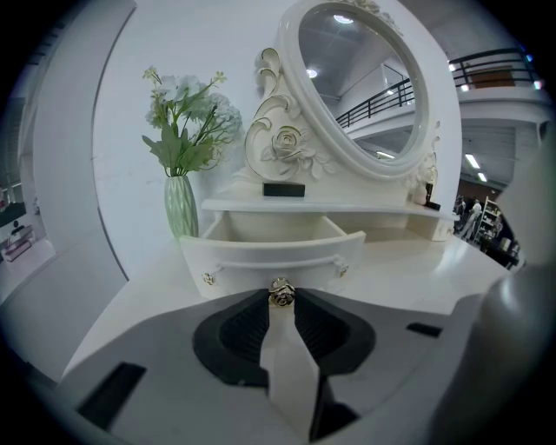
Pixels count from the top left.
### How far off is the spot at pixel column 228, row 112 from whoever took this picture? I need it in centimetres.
Looks like 13.7 centimetres.

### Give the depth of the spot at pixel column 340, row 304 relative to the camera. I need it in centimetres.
The camera is 7.0 centimetres from the spot at pixel column 340, row 304.

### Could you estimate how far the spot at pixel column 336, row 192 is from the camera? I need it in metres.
Its depth is about 0.296 metres.

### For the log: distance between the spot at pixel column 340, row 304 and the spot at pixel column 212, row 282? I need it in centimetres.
Estimated: 10.9 centimetres.

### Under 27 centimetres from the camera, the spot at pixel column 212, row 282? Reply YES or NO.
YES

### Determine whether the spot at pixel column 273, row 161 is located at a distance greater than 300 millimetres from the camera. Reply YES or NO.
NO

